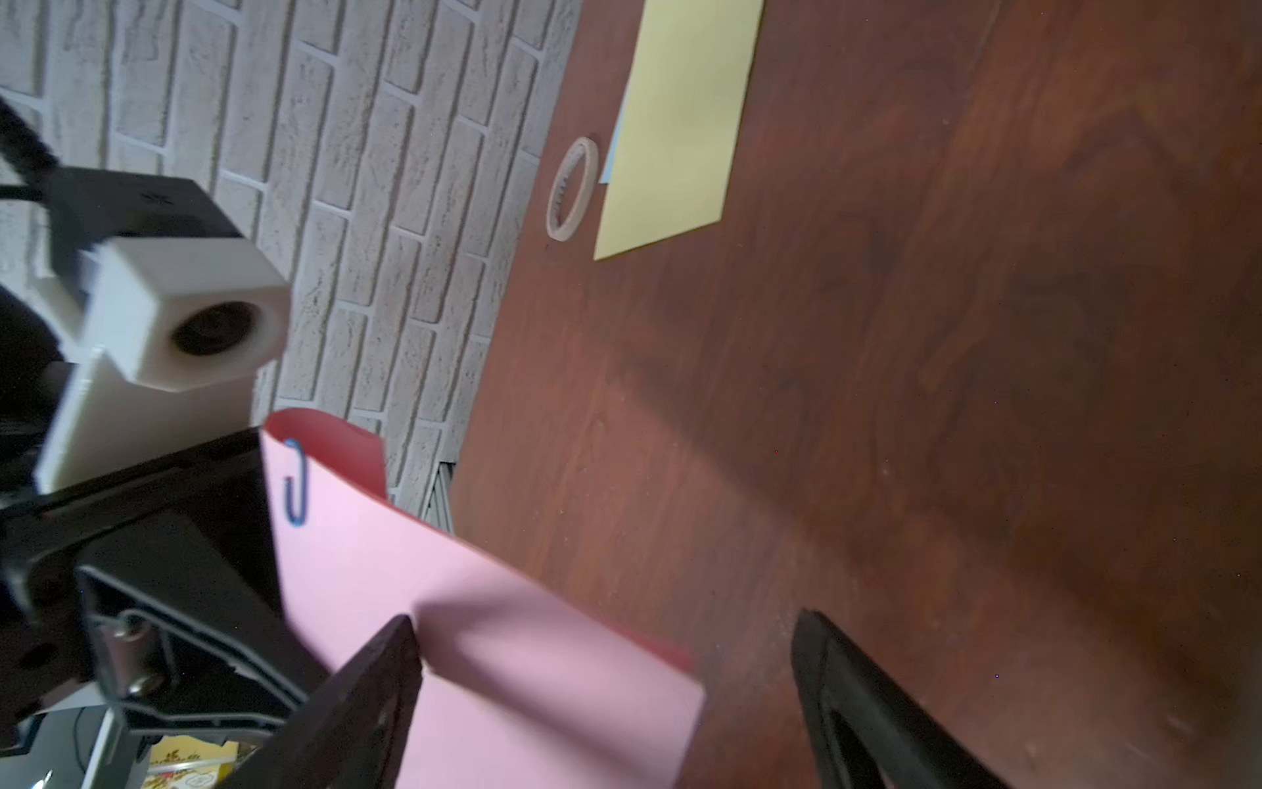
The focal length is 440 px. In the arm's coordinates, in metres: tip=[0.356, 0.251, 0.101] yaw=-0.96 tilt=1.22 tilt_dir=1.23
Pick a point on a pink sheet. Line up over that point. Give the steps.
Pink sheet: pixel (554, 705)
Going straight down, the gripper lands at: (612, 640)
Error right in the picture ≈ 0.003 m
Error up in the picture ≈ -0.010 m
Picture right, in the arm's axes = (cos(yaw), sin(yaw)) = (cos(-0.96), sin(-0.96)) = (0.574, -0.819)
Picture up, in the arm's axes = (-sin(yaw), cos(yaw)) = (0.819, 0.574)
Move = error right * picture right + error up * picture up = 0.003 * (0.574, -0.819) + (-0.010) * (0.819, 0.574) = (-0.006, -0.008) m
Target = tip + move = (0.356, 0.251) + (-0.006, -0.008) = (0.350, 0.243) m
Distance to move = sqrt((-0.006)^2 + (-0.008)^2) = 0.010 m
Lined up to begin with (within 0.02 m)? 0.010 < 0.02, so yes
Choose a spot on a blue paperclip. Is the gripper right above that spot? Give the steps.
Blue paperclip: pixel (291, 442)
Going straight down, the gripper lands at: (612, 640)
Error right in the picture ≈ -0.029 m
Error up in the picture ≈ 0.037 m
Picture right, in the arm's axes = (cos(yaw), sin(yaw)) = (cos(-0.96), sin(-0.96)) = (0.574, -0.819)
Picture up, in the arm's axes = (-sin(yaw), cos(yaw)) = (0.819, 0.574)
Move = error right * picture right + error up * picture up = -0.029 * (0.574, -0.819) + 0.037 * (0.819, 0.574) = (0.014, 0.045) m
Target = tip + move = (0.356, 0.251) + (0.014, 0.045) = (0.370, 0.296) m
Distance to move = sqrt(0.014^2 + 0.045^2) = 0.047 m
Lined up (within 0.02 m)? 0.047 >= 0.02, so no
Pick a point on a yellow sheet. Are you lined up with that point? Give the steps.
Yellow sheet: pixel (694, 47)
Going straight down, the gripper lands at: (612, 640)
Error right in the picture ≈ -0.032 m (as if seen from straight overhead; perspective puts the point's pixel right of the landing spot)
Error up in the picture ≈ 0.307 m
Picture right, in the arm's axes = (cos(yaw), sin(yaw)) = (cos(-0.96), sin(-0.96)) = (0.574, -0.819)
Picture up, in the arm's axes = (-sin(yaw), cos(yaw)) = (0.819, 0.574)
Move = error right * picture right + error up * picture up = -0.032 * (0.574, -0.819) + 0.307 * (0.819, 0.574) = (0.233, 0.202) m
Target = tip + move = (0.356, 0.251) + (0.233, 0.202) = (0.589, 0.453) m
Distance to move = sqrt(0.233^2 + 0.202^2) = 0.308 m
Lined up (within 0.02 m)? 0.308 >= 0.02, so no
